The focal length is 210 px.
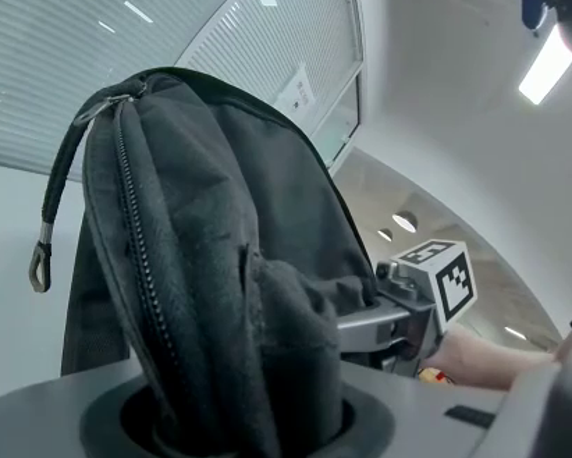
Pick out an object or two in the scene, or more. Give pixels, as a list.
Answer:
- backpack (201, 267)

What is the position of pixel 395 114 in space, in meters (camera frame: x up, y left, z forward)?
(1.360, -1.363, 2.377)

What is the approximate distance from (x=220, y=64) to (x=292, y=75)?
1.545 feet

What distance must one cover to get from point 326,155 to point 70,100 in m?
2.104

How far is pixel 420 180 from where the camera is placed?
221.7 cm

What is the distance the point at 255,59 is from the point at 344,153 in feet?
6.060

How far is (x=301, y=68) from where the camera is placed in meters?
1.000

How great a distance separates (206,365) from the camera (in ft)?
0.192

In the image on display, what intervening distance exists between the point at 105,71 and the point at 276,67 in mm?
737

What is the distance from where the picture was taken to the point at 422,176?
87.23 inches

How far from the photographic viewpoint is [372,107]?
85.80 inches

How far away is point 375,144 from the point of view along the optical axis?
239.0cm

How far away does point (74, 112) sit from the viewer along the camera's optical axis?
1.123 feet

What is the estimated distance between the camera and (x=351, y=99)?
6.106 feet

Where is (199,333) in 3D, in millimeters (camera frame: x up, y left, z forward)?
(-37, 29, 63)
